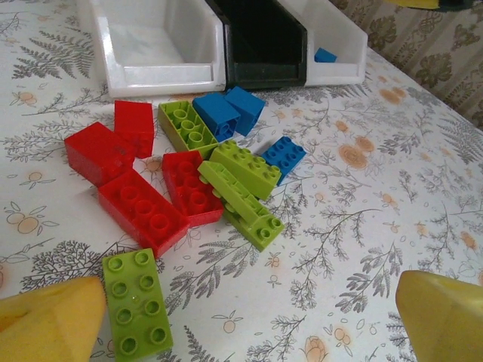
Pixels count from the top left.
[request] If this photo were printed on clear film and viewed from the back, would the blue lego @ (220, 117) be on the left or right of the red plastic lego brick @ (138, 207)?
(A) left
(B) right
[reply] A
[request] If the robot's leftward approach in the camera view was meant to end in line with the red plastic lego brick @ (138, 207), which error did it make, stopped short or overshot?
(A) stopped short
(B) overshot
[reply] A
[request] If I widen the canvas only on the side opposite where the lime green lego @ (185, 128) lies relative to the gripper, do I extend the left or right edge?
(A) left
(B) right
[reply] B
